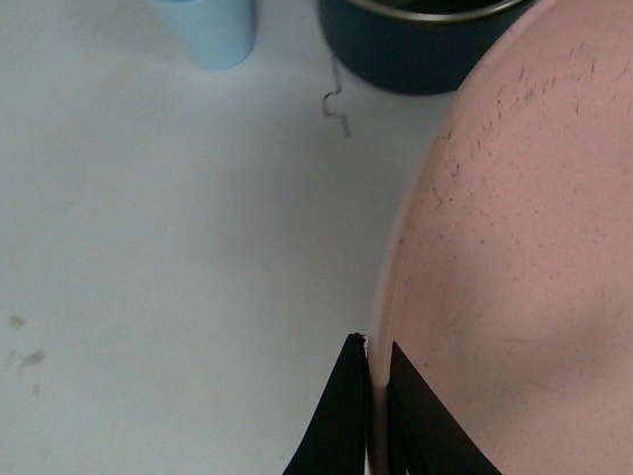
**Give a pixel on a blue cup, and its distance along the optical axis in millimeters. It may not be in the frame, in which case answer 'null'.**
x=200, y=7, 288 mm

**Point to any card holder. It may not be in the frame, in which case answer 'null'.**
null

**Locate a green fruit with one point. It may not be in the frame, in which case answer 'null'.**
null

